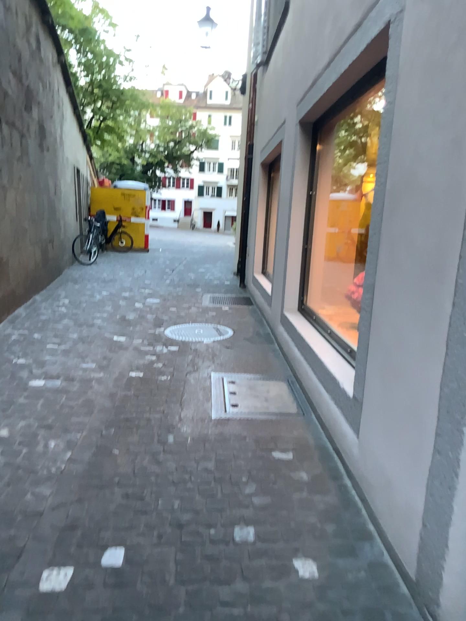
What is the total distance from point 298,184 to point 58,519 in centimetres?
364

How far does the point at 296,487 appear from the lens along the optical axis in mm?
2359

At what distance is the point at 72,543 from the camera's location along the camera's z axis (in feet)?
6.41

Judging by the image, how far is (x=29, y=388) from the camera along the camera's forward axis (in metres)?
3.51

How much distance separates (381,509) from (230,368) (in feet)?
7.32

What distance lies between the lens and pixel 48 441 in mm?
2773

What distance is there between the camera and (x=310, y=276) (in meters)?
4.79

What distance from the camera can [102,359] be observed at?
4.26m

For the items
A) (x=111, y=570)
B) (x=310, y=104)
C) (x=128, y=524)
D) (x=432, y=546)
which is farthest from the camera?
(x=310, y=104)

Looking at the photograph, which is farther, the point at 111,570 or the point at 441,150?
the point at 111,570

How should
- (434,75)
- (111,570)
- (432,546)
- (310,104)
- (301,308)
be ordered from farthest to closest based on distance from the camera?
(301,308), (310,104), (111,570), (434,75), (432,546)

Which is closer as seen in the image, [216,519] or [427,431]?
[427,431]

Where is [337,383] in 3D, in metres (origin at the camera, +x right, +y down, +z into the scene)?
(0.59, 0.45, 2.90)

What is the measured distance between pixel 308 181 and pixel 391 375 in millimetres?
3022

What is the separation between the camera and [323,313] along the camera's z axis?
14.0 ft

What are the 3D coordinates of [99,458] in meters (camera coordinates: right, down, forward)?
(-0.67, 0.79, 2.61)

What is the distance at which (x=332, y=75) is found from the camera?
318 centimetres

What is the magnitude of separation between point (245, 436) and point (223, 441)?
0.14 m

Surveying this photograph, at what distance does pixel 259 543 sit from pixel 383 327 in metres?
0.97

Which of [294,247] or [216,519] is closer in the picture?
[216,519]

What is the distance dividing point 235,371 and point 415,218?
248cm

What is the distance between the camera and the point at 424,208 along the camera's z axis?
1.75 metres

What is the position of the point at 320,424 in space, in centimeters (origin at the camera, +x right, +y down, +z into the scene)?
(53, 73, 309)
